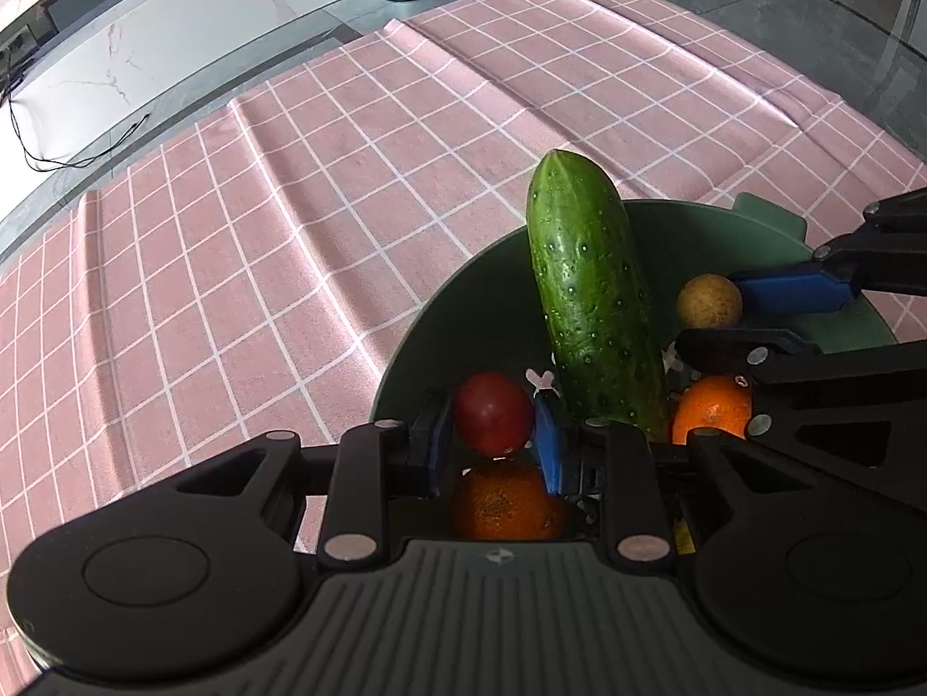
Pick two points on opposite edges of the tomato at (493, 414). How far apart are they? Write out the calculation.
True size: about 2.8 cm
Edges: (479, 373), (507, 454)
Size in pixels = sqrt((507 - 479)^2 + (454 - 373)^2) = 86 px
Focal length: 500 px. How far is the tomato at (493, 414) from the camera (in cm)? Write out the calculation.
Distance = focal length * true size / size in pixels = 500 * 2.8 / 86 = 16.3 cm
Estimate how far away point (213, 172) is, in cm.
33.8
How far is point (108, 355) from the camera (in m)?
0.25
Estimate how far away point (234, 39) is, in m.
1.26
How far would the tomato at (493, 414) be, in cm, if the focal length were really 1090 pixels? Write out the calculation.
Distance = focal length * true size / size in pixels = 1090 * 2.8 / 86 = 35.5 cm
